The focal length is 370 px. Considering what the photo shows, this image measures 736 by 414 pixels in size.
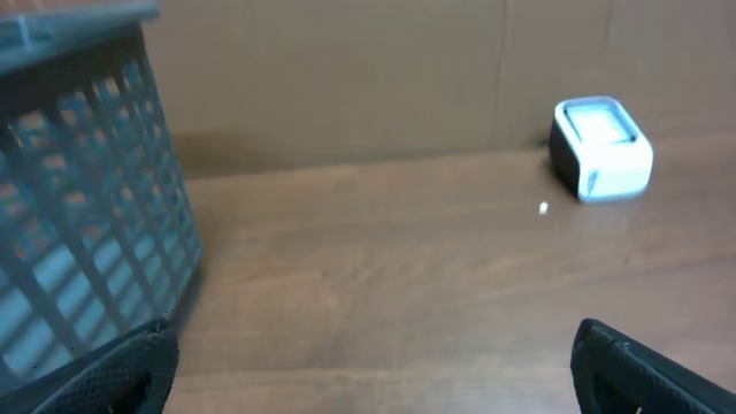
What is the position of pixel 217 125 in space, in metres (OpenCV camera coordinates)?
(-0.248, -0.134, 0.608)

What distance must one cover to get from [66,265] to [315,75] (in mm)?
426

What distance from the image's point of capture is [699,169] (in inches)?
19.79

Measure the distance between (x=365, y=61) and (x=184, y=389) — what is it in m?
0.461

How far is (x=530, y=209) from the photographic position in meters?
0.468

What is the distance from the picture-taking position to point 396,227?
1.534 feet

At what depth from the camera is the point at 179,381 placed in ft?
1.057

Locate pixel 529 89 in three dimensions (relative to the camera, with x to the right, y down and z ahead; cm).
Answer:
(24.4, -18.2, 56.7)

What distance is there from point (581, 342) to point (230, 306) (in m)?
0.367

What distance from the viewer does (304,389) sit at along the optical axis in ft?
1.004

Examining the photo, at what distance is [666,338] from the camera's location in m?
0.309

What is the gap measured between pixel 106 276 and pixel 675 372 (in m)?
0.299

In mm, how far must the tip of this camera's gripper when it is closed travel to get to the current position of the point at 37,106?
221

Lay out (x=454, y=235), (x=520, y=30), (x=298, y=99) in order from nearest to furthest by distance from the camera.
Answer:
1. (x=454, y=235)
2. (x=520, y=30)
3. (x=298, y=99)

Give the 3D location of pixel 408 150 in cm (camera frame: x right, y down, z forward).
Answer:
(6.6, -9.8, 63.1)

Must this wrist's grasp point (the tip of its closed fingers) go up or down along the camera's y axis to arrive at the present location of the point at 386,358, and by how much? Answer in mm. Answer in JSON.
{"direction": "down", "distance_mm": 96}

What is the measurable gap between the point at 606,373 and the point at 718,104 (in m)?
0.736

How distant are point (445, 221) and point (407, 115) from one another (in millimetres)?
210

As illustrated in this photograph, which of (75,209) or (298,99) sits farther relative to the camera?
(298,99)

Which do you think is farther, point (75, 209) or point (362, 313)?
point (362, 313)

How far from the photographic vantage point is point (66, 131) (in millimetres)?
218

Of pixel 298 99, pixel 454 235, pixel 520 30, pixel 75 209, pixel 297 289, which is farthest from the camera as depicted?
pixel 298 99

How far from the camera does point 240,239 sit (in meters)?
0.480

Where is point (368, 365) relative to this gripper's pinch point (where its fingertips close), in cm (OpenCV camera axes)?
(0.0, 10.0, 22.2)

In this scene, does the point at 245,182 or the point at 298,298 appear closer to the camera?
the point at 298,298

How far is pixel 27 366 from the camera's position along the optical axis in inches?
7.48

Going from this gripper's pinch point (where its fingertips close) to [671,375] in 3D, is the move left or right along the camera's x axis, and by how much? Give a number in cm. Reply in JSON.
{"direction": "right", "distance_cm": 5.3}
